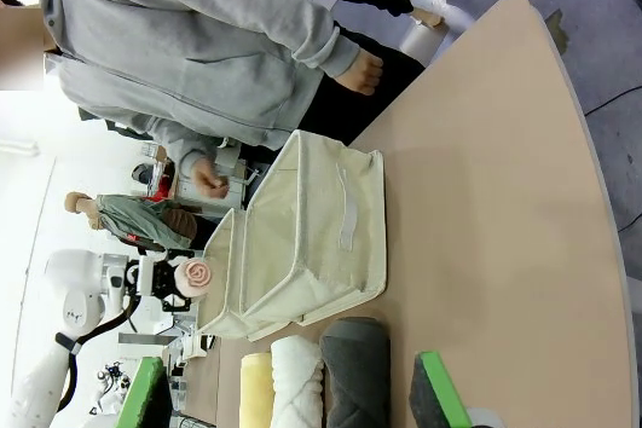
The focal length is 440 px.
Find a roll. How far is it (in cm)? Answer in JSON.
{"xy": [299, 406], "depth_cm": 61.7}
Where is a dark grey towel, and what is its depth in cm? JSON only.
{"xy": [354, 345], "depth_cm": 50.8}
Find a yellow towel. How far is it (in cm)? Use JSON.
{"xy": [255, 411], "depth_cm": 78.7}
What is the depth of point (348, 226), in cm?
56.3
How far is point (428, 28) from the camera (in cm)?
182.7
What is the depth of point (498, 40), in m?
0.42
